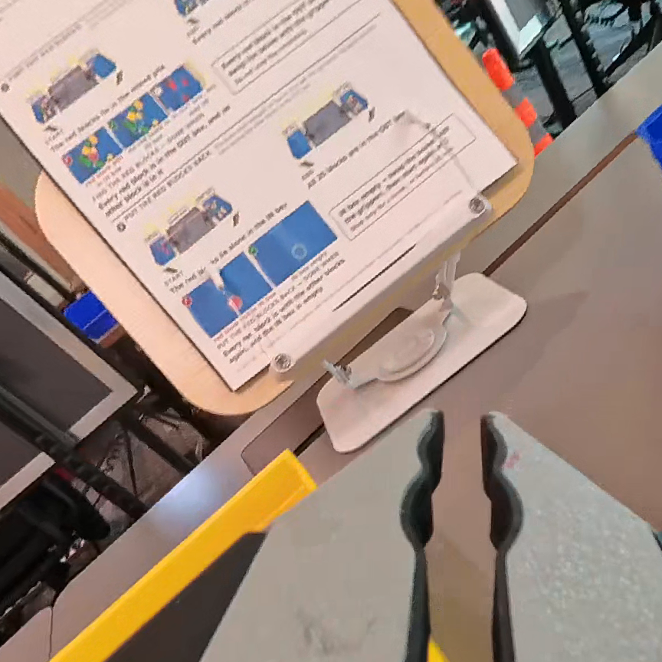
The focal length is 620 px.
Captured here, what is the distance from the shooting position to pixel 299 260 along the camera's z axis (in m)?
0.517

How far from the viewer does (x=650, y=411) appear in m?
0.362

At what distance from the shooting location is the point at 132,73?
1.838ft

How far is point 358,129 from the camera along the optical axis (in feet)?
1.737

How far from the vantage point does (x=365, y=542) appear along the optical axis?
0.090 metres

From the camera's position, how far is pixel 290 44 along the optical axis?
0.547 m

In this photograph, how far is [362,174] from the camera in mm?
523

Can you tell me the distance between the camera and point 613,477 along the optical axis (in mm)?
339
